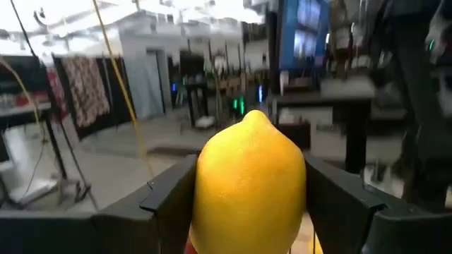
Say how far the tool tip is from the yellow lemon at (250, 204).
Around 3.4 cm.
